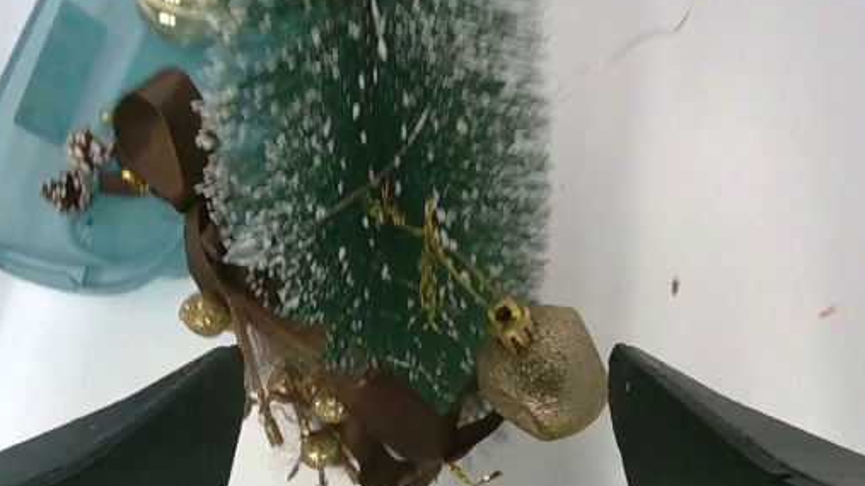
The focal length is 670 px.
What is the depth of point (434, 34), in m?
0.141
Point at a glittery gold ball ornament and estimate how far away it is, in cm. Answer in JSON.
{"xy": [545, 370], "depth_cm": 17.8}
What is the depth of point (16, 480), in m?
0.076
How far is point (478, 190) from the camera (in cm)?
16.5
